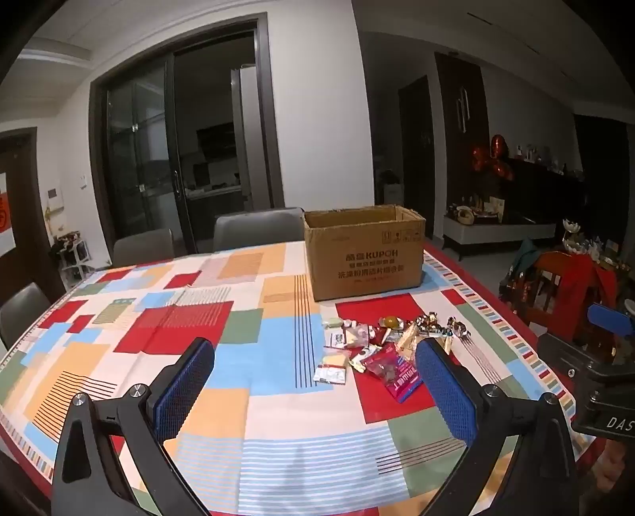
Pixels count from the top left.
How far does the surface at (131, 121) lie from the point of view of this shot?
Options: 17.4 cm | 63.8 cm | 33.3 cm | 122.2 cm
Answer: 122.2 cm
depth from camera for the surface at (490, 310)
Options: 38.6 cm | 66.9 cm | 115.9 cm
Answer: 38.6 cm
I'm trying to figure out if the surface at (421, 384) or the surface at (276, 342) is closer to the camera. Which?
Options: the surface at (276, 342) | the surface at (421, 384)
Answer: the surface at (421, 384)
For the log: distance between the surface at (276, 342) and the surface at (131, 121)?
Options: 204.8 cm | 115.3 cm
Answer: 204.8 cm
